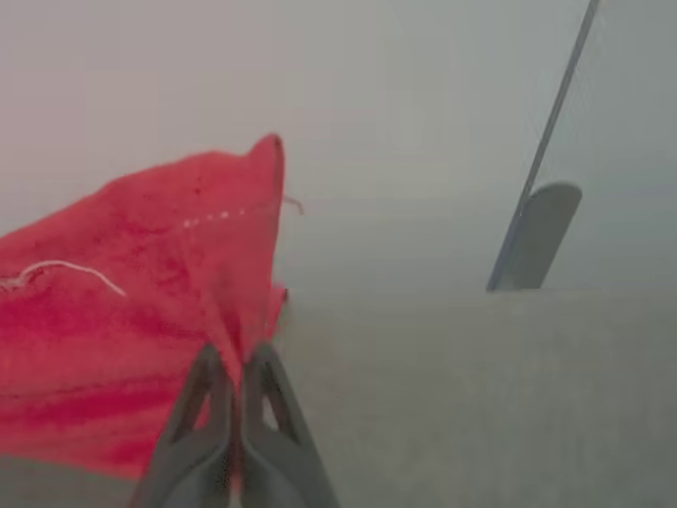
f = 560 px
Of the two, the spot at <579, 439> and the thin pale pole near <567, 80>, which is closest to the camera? the spot at <579, 439>
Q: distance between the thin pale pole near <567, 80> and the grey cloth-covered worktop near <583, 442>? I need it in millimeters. 234 mm
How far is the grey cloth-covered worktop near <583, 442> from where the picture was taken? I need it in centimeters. 25.2 cm
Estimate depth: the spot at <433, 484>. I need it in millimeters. 230 mm
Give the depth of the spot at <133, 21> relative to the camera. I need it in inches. 11.3 in
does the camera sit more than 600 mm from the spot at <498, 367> no
